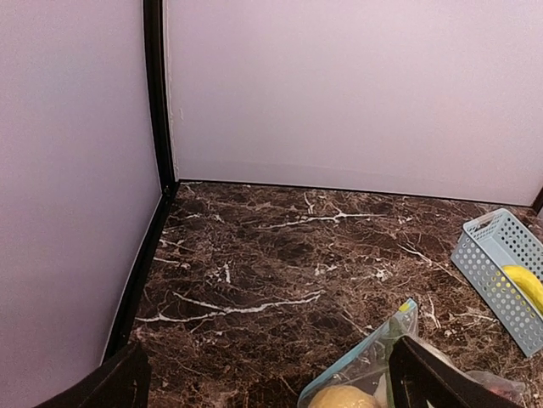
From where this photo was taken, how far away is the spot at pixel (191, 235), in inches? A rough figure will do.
20 in
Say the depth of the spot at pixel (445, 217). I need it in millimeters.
613 mm
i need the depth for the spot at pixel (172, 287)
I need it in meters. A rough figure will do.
0.43 m
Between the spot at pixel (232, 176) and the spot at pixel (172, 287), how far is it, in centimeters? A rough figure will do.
32 cm
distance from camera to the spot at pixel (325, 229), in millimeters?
554 mm
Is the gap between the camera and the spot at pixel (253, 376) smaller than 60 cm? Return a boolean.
true
